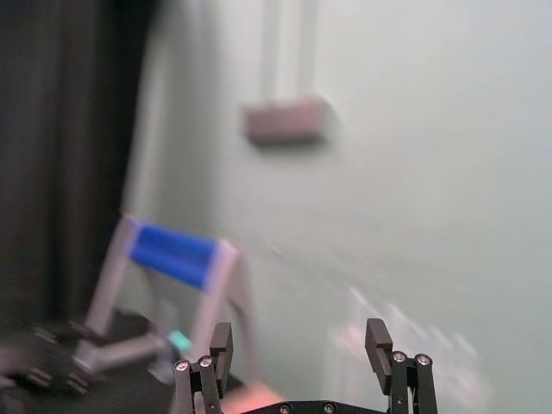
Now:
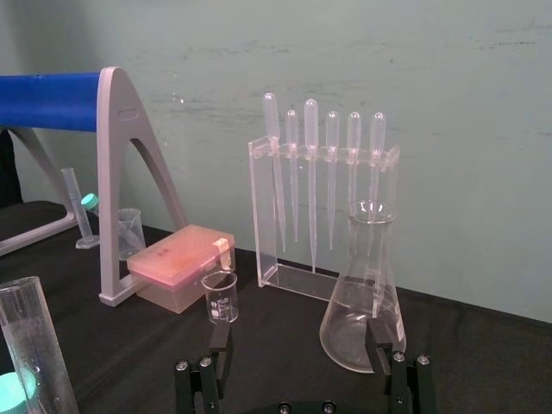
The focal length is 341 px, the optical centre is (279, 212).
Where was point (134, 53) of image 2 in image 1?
[242, 200]
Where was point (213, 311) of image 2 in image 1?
out of view
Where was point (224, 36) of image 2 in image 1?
[321, 204]
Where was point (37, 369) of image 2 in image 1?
out of view
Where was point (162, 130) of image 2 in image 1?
[250, 267]
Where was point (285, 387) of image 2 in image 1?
out of view
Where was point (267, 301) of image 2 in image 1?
out of view
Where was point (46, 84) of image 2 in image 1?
[178, 242]
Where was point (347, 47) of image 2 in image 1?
[434, 236]
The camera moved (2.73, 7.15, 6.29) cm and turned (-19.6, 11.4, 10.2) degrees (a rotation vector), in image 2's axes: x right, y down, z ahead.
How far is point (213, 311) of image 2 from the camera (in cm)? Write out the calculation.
Match in image 1: out of view, so can't triangulate
Depth by eye ≈ 37.8 cm
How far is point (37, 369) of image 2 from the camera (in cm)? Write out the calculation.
Match in image 1: out of view, so can't triangulate
Depth by eye ≈ 15.9 cm
